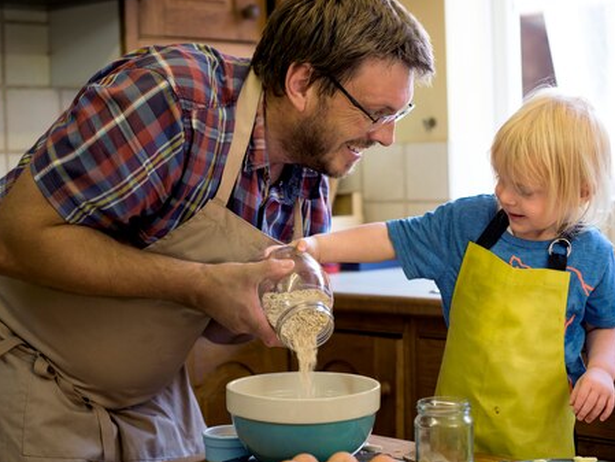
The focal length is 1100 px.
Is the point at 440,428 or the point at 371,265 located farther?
the point at 371,265

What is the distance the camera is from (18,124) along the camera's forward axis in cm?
291

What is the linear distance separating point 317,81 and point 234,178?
203mm

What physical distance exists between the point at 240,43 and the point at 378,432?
3.65ft

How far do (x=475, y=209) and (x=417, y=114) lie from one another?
140cm

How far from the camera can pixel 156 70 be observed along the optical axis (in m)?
1.50

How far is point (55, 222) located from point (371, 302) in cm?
111

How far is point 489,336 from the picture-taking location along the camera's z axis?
5.34ft

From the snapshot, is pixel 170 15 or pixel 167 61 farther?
pixel 170 15

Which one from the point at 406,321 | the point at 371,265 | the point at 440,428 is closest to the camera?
the point at 440,428

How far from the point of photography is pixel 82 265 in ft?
4.86

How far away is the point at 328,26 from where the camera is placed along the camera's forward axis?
163 cm

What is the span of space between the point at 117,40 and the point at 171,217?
136 centimetres

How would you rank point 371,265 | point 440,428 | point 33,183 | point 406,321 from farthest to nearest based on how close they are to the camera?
1. point 371,265
2. point 406,321
3. point 33,183
4. point 440,428

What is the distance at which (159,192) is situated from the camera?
58.8 inches

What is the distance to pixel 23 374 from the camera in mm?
1590

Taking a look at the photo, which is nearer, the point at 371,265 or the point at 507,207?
the point at 507,207

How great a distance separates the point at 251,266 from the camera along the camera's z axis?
143cm

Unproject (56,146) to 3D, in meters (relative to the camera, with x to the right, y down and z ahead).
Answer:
(-0.34, -0.11, 1.46)

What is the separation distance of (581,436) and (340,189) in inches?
54.8

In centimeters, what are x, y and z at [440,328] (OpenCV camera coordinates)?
(29, 21, 236)

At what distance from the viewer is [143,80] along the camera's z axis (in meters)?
1.48

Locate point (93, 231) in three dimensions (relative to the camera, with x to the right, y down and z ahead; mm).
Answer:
(-292, 0, 1494)
